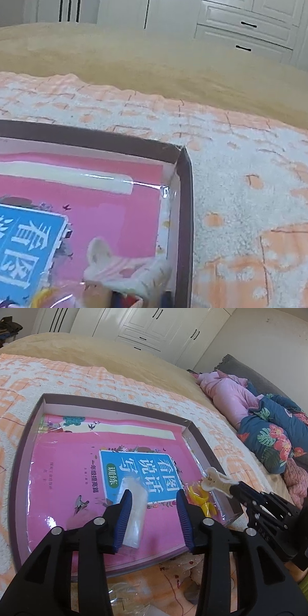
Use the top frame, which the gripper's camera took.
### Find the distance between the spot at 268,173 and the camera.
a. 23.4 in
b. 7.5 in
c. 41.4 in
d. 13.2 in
d.

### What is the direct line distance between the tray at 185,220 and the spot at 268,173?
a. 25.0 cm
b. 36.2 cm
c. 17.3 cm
c.

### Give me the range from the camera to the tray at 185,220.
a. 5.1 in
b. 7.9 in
b.

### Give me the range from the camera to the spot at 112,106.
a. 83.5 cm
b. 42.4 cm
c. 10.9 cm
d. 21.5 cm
b.

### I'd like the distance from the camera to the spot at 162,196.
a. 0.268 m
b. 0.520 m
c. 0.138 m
a.

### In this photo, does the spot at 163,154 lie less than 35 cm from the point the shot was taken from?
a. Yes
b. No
a.

